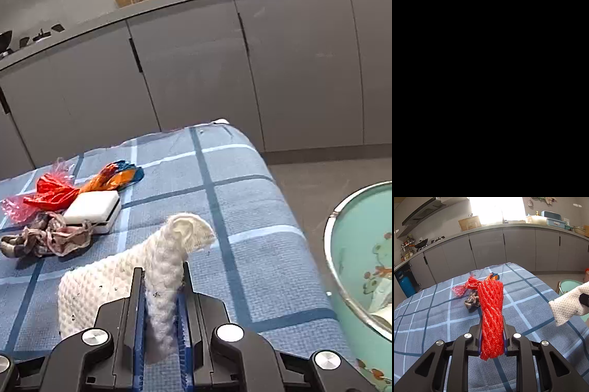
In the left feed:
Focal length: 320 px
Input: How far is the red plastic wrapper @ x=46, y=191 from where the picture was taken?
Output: 0.391 m.
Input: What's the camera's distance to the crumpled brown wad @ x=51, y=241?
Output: That's 0.330 m.
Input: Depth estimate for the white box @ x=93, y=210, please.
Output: Roughly 0.354 m.
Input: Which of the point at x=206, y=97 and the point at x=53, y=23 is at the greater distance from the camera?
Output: The point at x=53, y=23 is further.
